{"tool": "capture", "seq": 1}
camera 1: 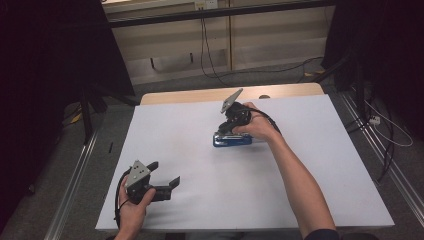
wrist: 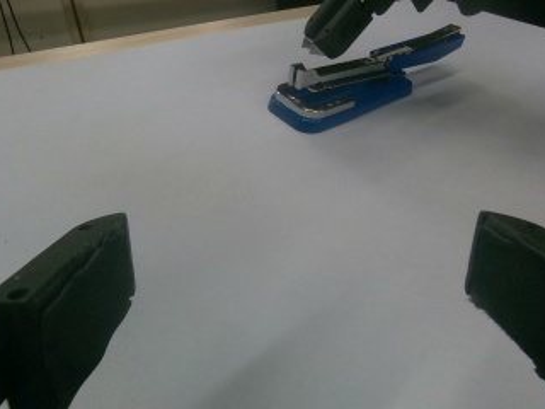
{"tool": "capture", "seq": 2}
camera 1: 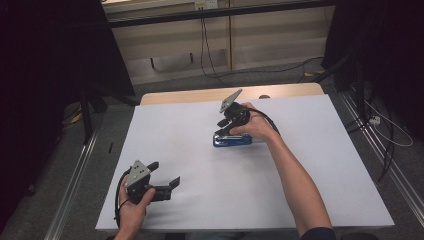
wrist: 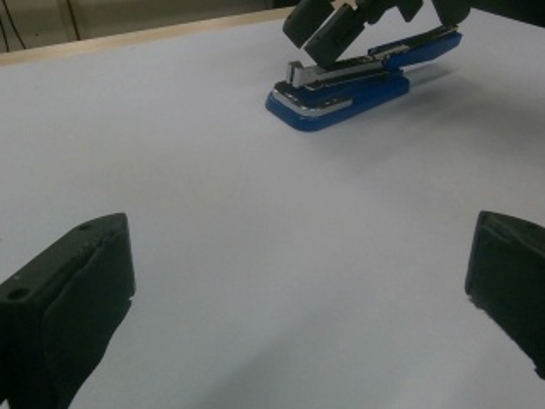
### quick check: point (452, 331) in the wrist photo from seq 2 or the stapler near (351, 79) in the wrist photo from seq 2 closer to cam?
The nearer one is point (452, 331) in the wrist photo from seq 2.

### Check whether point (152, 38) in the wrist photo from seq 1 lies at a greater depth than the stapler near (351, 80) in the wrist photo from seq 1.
yes

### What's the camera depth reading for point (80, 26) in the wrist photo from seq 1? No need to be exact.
The camera is 1280 millimeters from point (80, 26) in the wrist photo from seq 1.

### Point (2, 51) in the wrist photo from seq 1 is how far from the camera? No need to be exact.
1150 millimeters from the camera.

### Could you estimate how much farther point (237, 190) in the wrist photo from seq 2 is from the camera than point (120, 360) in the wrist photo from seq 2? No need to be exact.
81 millimeters.

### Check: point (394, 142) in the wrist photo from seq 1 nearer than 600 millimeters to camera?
yes

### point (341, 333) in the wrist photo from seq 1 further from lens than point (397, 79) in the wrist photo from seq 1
no

